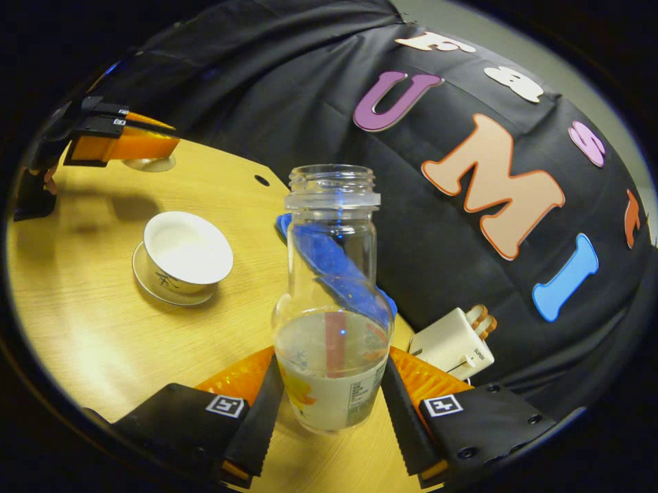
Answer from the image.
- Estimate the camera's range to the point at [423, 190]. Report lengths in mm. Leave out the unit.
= 552
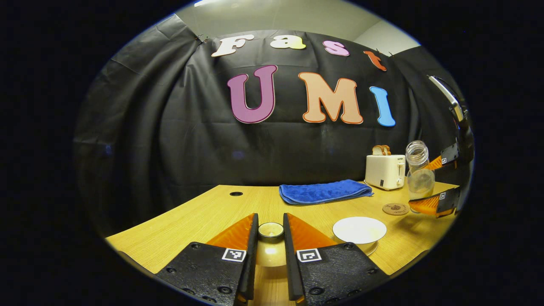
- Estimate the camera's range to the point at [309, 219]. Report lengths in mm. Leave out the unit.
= 300
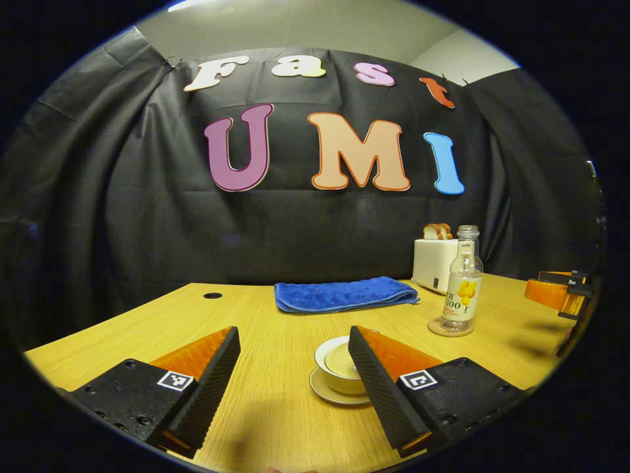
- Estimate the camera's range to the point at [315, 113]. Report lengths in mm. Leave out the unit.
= 629
